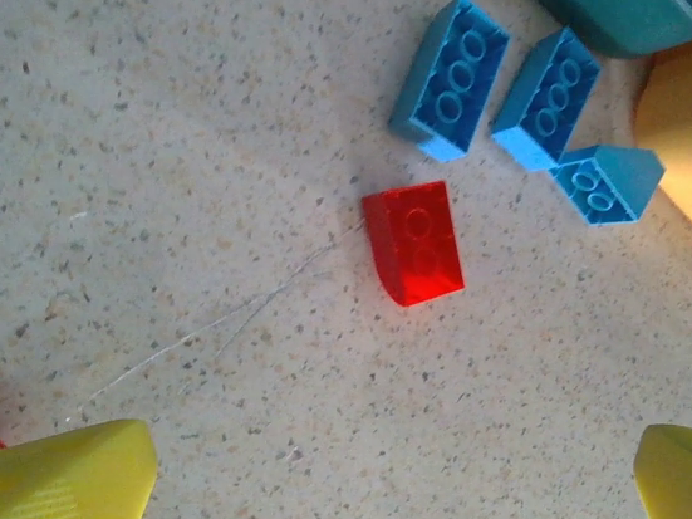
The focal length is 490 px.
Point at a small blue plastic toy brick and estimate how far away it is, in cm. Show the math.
Pixel: (441, 102)
Edges: (422, 149), (480, 9)
Size in pixels = √((480 − 422)² + (149 − 9)²) = 152 px
Actual size ≈ 6.7 cm
Depth = focal length × actual size / size in pixels = 490 × 6.7 / 152 = 21.6 cm
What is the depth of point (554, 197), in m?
0.270
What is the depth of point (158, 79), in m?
0.175
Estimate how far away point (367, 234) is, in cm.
21.6
